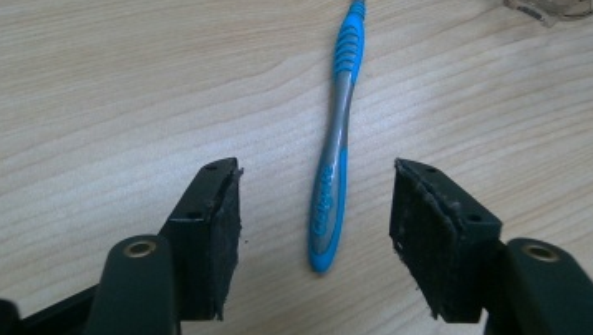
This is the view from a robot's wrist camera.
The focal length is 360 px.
Of the toothbrush at (330, 208) and pixel (514, 272), nearest the camera position is pixel (514, 272).
In this image, the depth of pixel (95, 193) is roughly 5.4 inches.
The distance between the camera and pixel (192, 110) comes out to 6.1 inches.
Between the toothbrush at (330, 208) and pixel (559, 237), the distance is 3.8 inches.
The real-world distance between pixel (514, 272) and pixel (19, 145) is approximately 6.7 inches.
In the real scene, pixel (95, 193) and pixel (40, 77) are separated by 2.5 inches, point to point.
